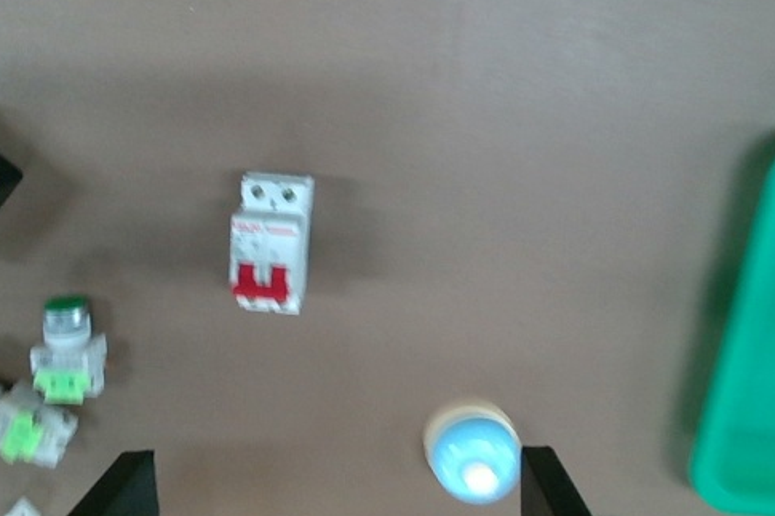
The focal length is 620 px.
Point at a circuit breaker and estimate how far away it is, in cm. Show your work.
Location: (270, 227)
Edges: (264, 310), (274, 175)
Apparent size = sqrt((274 - 264)^2 + (310 - 175)^2) = 135 px
True size ≈ 7.7 cm
Distance from the camera = focal length * true size / apparent size = 620 * 7.7 / 135 = 35.4 cm
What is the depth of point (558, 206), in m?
0.40
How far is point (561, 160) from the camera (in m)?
0.39
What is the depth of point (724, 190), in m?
0.39
